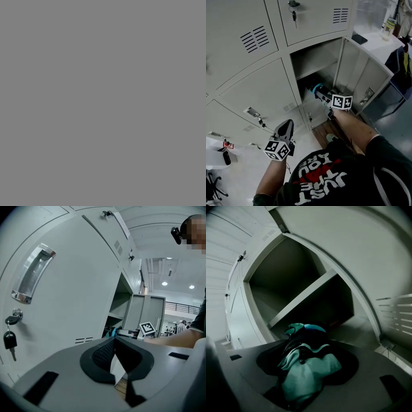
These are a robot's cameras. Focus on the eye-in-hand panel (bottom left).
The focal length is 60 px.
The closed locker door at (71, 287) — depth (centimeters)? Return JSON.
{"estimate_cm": 13.3}
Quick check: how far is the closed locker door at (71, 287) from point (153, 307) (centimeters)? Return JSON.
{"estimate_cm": 48.3}
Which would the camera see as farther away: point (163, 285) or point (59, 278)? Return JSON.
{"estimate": "point (163, 285)"}
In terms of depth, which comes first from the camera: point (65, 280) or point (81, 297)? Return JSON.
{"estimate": "point (65, 280)"}
